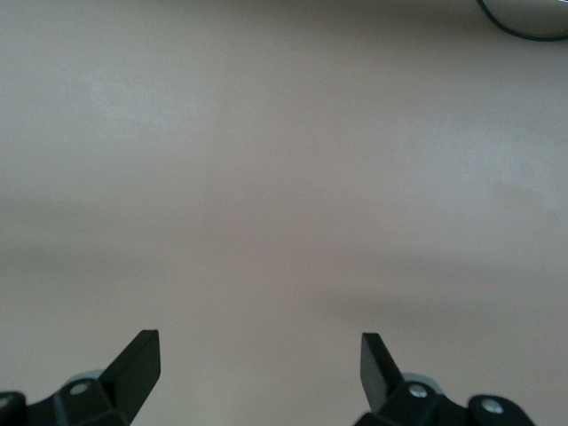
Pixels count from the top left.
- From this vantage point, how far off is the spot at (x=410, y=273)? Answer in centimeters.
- 58.5 centimeters
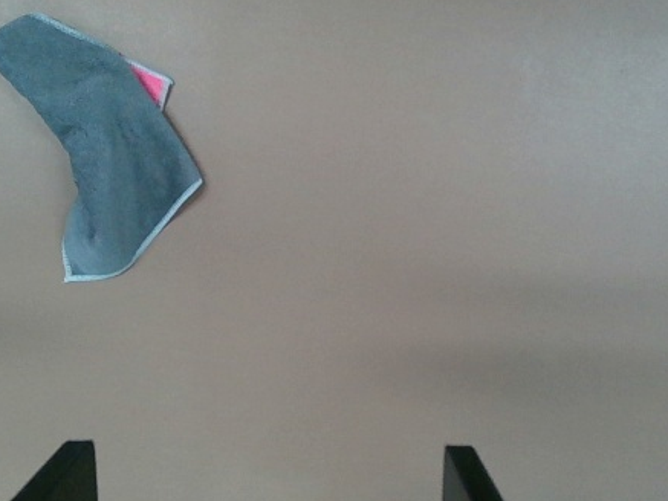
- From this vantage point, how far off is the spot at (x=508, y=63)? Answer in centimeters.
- 56.3 centimeters
